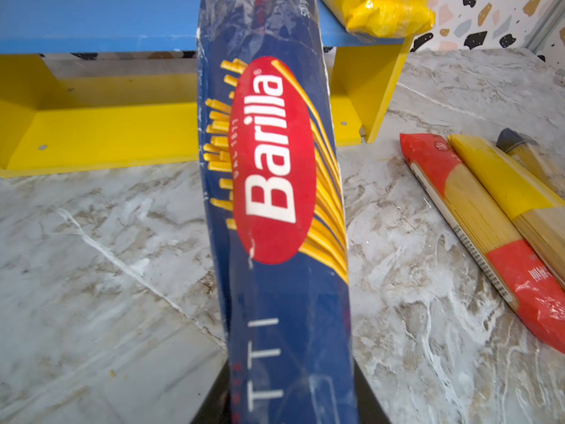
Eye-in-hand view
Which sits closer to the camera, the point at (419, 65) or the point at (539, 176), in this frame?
The closer one is the point at (539, 176).

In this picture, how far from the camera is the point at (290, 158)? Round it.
About 8 cm.

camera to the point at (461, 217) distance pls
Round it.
Around 27 cm.

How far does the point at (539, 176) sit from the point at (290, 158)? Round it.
Just about 40 cm.

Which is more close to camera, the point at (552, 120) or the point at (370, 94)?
The point at (370, 94) is nearer.

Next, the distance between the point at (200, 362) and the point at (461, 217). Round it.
approx 32 cm

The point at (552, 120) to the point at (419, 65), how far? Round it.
~26 cm

